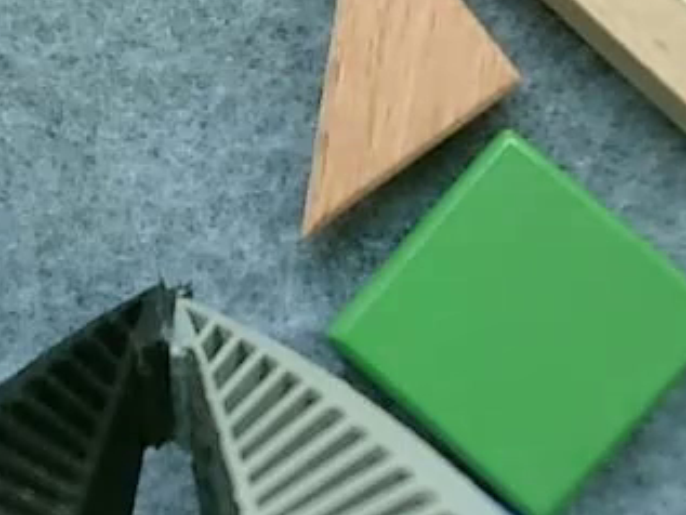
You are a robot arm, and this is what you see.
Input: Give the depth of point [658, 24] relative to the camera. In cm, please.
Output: Point [658, 24] is at a depth of 12.4 cm.
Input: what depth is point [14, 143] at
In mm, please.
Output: From the viewpoint of this photo, point [14, 143] is 130 mm away.
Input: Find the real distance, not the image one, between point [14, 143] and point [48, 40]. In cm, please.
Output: The straight-line distance between point [14, 143] and point [48, 40] is 1.5 cm.
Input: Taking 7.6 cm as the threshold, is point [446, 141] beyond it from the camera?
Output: yes
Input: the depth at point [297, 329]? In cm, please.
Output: The estimated depth of point [297, 329] from the camera is 13.0 cm.
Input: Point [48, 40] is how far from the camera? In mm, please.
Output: Relative to the camera, point [48, 40] sits at a depth of 130 mm.
